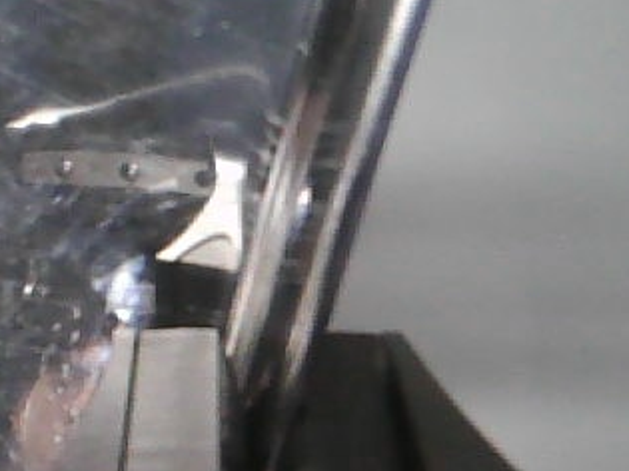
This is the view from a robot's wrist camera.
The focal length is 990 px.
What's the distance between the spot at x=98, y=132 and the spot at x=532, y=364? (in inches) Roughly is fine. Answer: 38
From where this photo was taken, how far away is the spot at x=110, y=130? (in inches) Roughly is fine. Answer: 6
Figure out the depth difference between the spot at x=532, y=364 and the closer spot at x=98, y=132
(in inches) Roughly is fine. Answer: 36
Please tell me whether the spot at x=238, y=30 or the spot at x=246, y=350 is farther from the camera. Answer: spot at x=238, y=30
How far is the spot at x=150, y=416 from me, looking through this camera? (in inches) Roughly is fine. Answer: 4
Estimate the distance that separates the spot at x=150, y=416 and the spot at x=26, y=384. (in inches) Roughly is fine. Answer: 3
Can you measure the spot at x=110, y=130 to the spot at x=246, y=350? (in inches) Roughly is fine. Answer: 2
